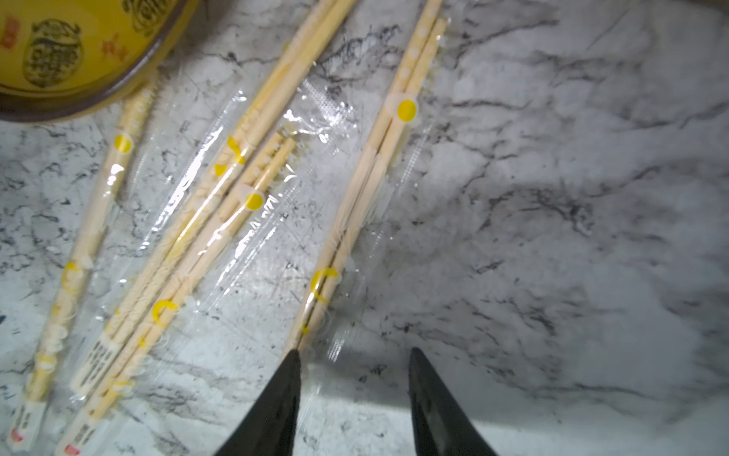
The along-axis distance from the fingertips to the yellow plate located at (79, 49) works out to 4 centimeters.
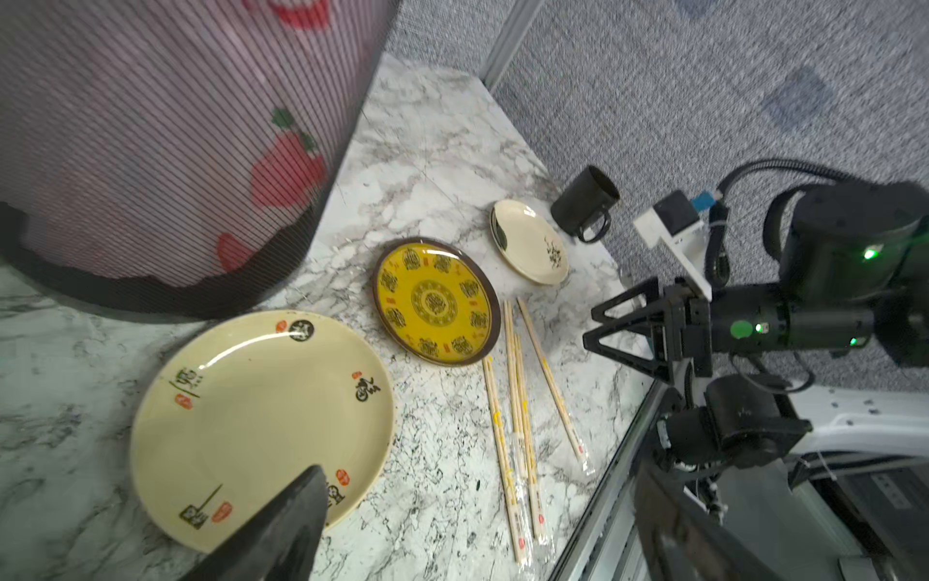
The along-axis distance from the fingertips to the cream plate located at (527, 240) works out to 43 centimeters.
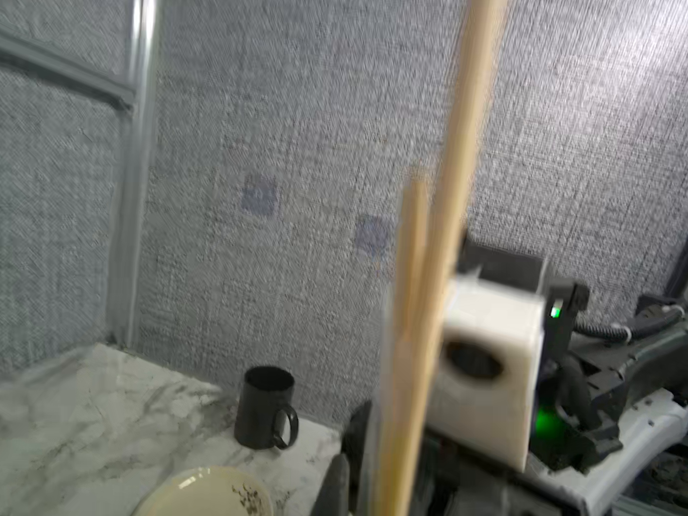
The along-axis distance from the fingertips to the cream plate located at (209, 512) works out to 17 centimeters.
